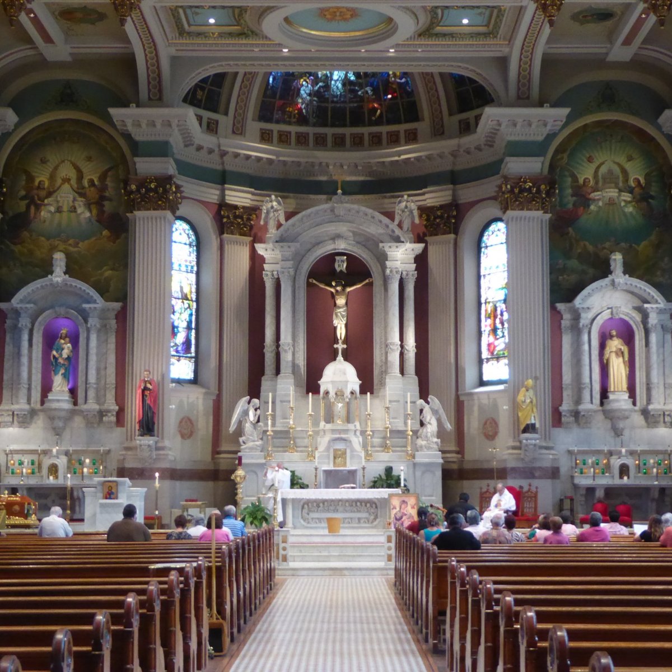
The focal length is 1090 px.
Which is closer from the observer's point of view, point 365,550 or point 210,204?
point 365,550

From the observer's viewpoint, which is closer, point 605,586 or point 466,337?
point 605,586

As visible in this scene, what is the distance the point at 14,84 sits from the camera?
25.7 metres

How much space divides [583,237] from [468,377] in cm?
434

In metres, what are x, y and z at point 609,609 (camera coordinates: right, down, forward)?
(1.45, 1.45, 5.80)

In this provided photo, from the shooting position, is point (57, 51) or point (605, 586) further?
point (57, 51)

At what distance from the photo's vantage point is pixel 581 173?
25969 millimetres

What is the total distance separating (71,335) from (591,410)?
12.1 m

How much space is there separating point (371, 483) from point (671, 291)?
8.26 m

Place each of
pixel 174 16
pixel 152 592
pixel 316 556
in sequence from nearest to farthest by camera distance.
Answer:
pixel 152 592
pixel 316 556
pixel 174 16

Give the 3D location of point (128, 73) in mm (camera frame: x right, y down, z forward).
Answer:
(-4860, -6159, 25609)

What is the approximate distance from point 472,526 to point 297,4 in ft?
38.0

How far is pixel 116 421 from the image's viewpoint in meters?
24.9

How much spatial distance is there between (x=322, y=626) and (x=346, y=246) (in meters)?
16.0

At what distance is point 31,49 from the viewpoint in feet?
82.3

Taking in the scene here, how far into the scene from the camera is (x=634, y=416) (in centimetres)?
2484

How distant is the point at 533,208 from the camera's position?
2502 centimetres

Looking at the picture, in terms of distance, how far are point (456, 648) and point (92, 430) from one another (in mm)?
17687

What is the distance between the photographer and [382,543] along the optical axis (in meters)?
19.8

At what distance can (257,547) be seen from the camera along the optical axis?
46.2 ft

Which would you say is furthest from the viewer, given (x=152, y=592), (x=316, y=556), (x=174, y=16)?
(x=174, y=16)

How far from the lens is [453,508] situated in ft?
52.1

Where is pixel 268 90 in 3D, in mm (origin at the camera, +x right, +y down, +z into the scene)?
(-1737, -6321, 28141)
